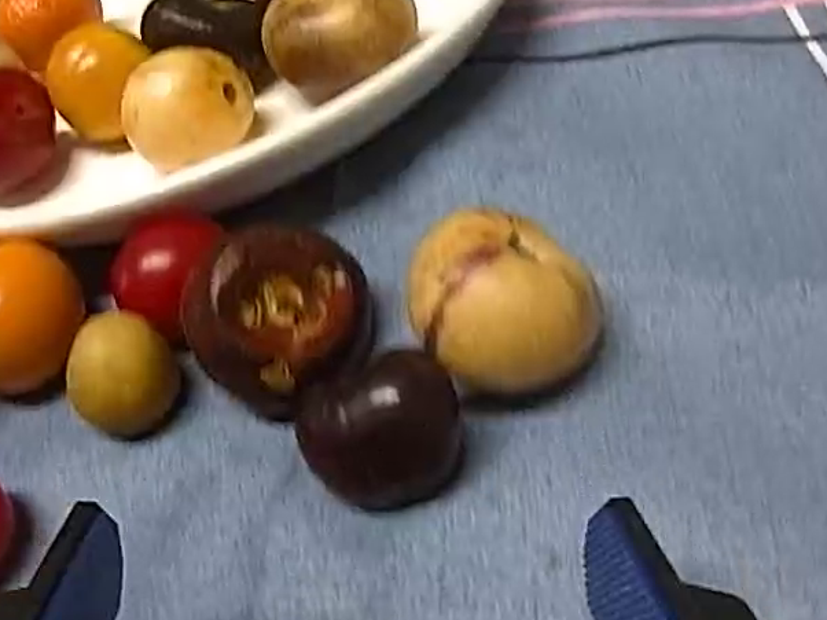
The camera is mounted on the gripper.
Question: If you convert top-origin pixel y to y-up coordinates using y' = height - y, which has the smaller y', the dark plum or the cracked tan fruit located at (503,301)?
A. the cracked tan fruit
B. the dark plum
Answer: B. the dark plum

Question: Which way do you tap the cracked tan fruit located at (503,301), left or right in this view, to close the gap between it and the dark plum?
A. left
B. right
Answer: A. left

Question: If the aim is to nudge the dark plum so it ends up further from the cracked tan fruit located at (503,301), should the gripper contact the dark plum on its left or right side from the camera's perspective?
A. left
B. right
Answer: B. right

